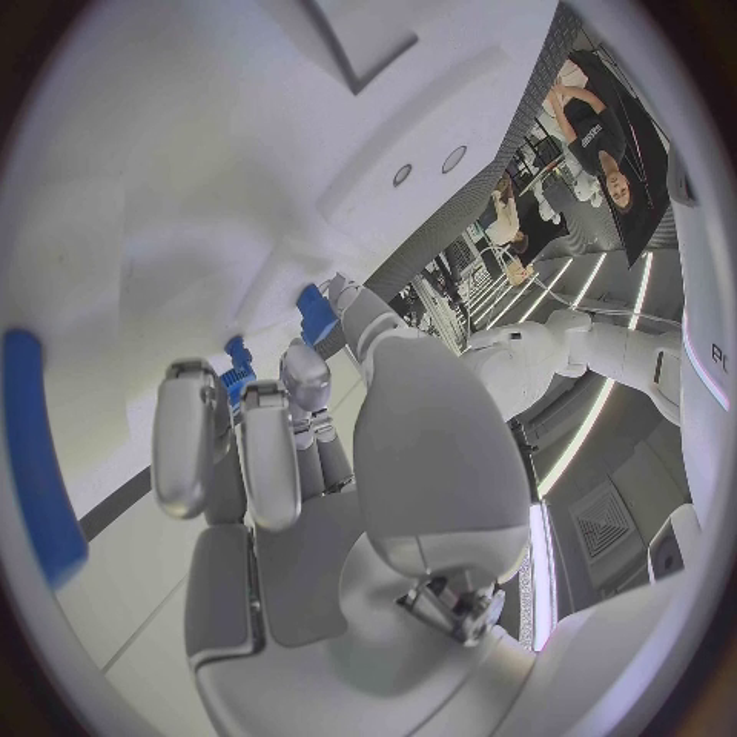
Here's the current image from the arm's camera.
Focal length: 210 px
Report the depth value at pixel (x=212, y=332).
9.3 cm.
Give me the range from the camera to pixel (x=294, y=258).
10.0 cm.
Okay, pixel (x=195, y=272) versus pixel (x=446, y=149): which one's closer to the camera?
Pixel (x=195, y=272).
